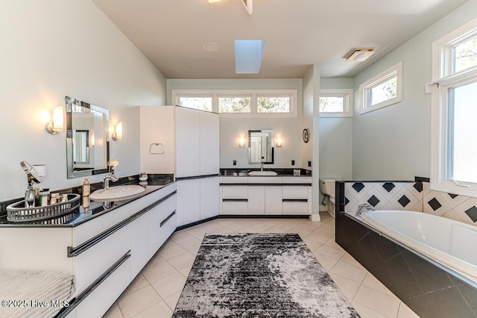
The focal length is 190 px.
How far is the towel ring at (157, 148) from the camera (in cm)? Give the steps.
Edge pixels: (149, 149), (164, 149)
True span ≈ 27.0 cm
Apparent span = 164 - 149 = 15 px
Depth = focal length · true span / apparent span = 190 · 27.0 / 15 = 342.0 cm
